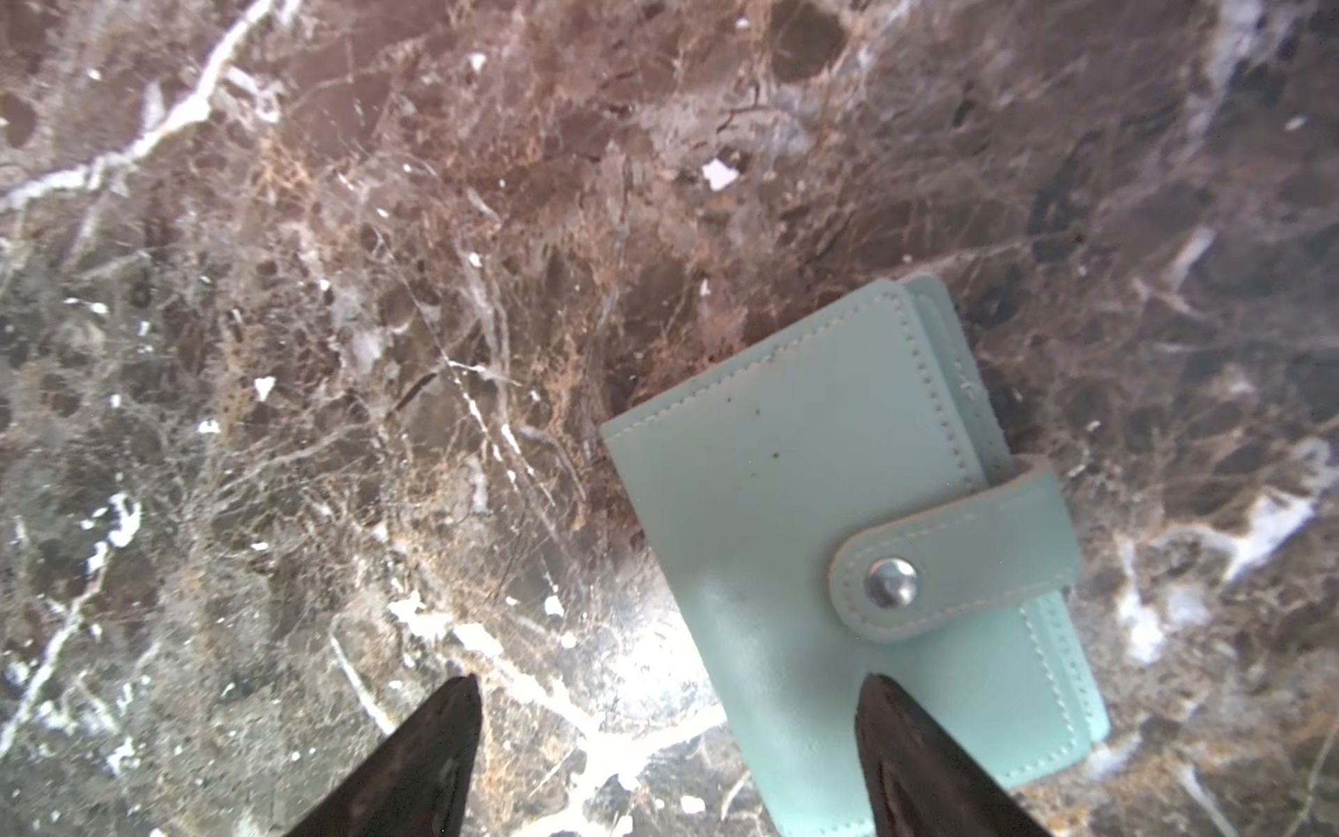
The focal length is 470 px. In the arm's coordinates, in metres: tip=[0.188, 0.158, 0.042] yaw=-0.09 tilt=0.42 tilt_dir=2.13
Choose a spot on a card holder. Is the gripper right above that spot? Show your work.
Card holder: pixel (858, 538)
Going straight down, the gripper lands at: (692, 615)
Offset right in the picture ≈ 0.037 m
Offset up in the picture ≈ 0.030 m
Picture right, in the arm's axes = (cos(yaw), sin(yaw)) = (cos(-0.09), sin(-0.09)) = (0.996, -0.090)
Picture up, in the arm's axes = (-sin(yaw), cos(yaw)) = (0.090, 0.996)
Move = offset right × picture right + offset up × picture up = 0.037 × (0.996, -0.090) + 0.030 × (0.090, 0.996) = (0.040, 0.027) m
New position = tip + move = (0.188, 0.158) + (0.040, 0.027) = (0.228, 0.185) m
Length of the move = √(0.040² + 0.027²) = 0.048 m
Lined up (within 0.02 m)? 0.048 ≥ 0.02, so no
